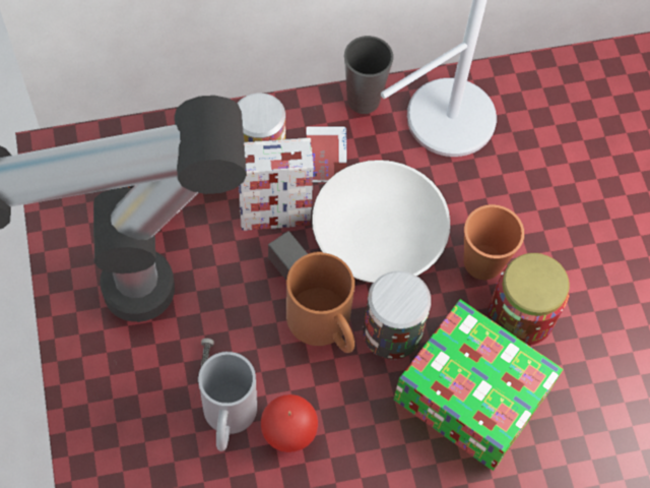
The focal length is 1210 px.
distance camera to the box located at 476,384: 1.42 meters
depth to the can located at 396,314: 1.42 meters
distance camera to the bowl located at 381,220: 1.59 meters
